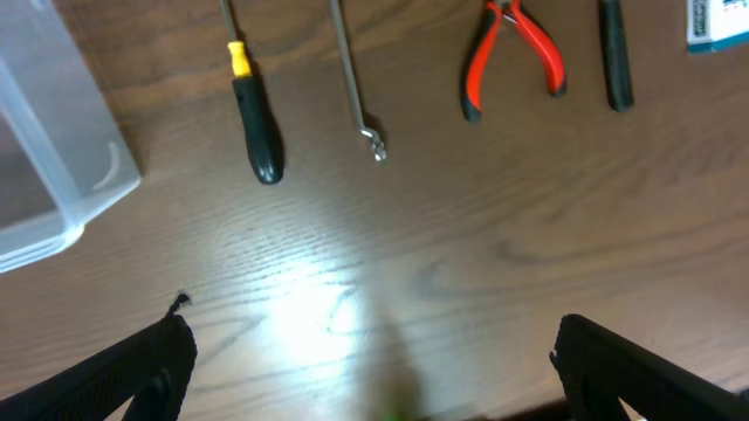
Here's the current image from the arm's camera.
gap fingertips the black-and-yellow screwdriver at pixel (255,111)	20.9 centimeters
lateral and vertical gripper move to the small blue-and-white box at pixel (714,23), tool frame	24.9 centimeters to the right, then 8.0 centimeters up
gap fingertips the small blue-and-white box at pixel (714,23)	35.3 centimeters
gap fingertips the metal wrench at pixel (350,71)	22.3 centimeters
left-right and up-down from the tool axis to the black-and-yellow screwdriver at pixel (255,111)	8.0 centimeters to the left, then 2.4 centimeters up
